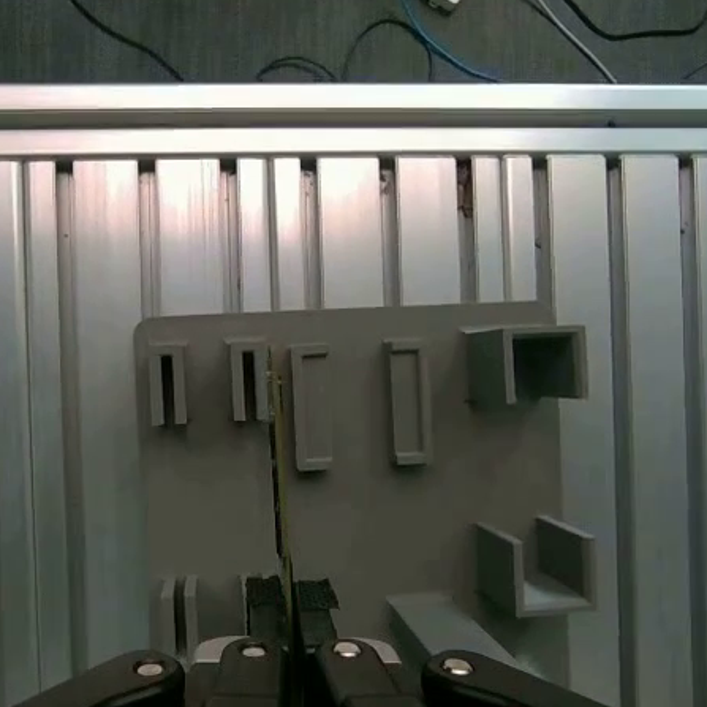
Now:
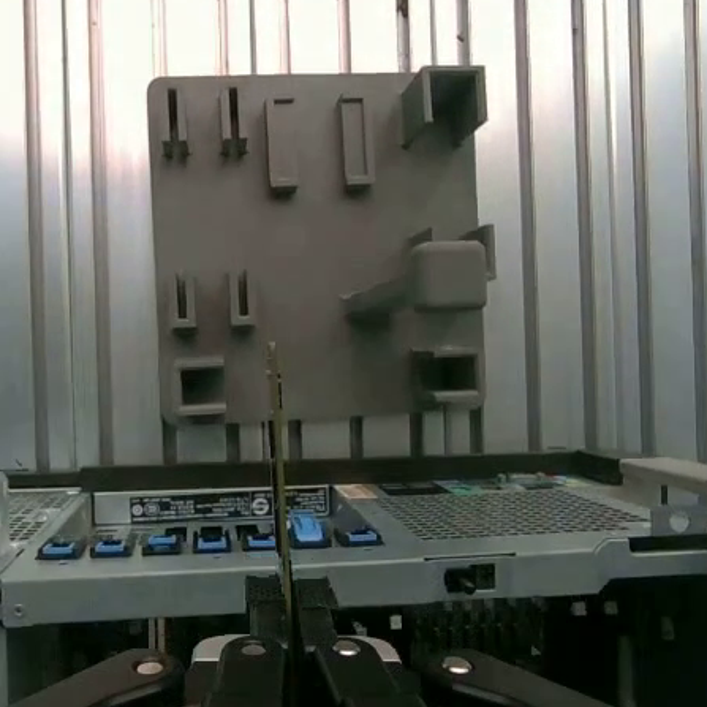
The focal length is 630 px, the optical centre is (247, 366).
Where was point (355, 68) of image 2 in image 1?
[405, 297]
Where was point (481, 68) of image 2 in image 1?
[581, 329]
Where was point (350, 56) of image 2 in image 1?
[399, 275]
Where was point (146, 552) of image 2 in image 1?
out of view
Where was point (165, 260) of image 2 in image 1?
[156, 556]
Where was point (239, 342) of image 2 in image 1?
hidden
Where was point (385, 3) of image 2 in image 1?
[443, 202]
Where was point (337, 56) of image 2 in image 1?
[382, 273]
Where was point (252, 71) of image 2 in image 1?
[272, 303]
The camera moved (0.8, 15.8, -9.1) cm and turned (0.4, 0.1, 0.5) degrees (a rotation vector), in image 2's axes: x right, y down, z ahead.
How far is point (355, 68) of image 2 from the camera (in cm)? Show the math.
Same point in image 1: (405, 297)
Lens distortion: small
With the camera's turn undone = (405, 297) rotated by (-0.4, -0.1, -0.5) degrees = (403, 300)
Parallax in y = 300 − 68 = 232 px
Pixels from centre = 300 − 366 = -66 px
Depth = (focal length × move down − pixels from centre × move ahead) / parallax = (630 × 15.8 − (-66) × (-9.1)) / 232 = (9954 − 600.6) / 232 = 9353.4 / 232 = 40.3 cm
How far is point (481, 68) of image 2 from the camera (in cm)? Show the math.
Same point in image 1: (581, 329)
Lens distortion: small
With the camera's turn undone = (581, 329) rotated by (-0.4, -0.1, -0.5) degrees = (579, 331)
Parallax in y = 331 − 68 = 263 px
Pixels from centre = 331 − 366 = -35 px
Depth = (focal length × move down − pixels from centre × move ahead) / parallax = (630 × 15.8 − (-35) × (-9.1)) / 263 = (9954 − 318.5) / 263 = 9635.5 / 263 = 36.6 cm
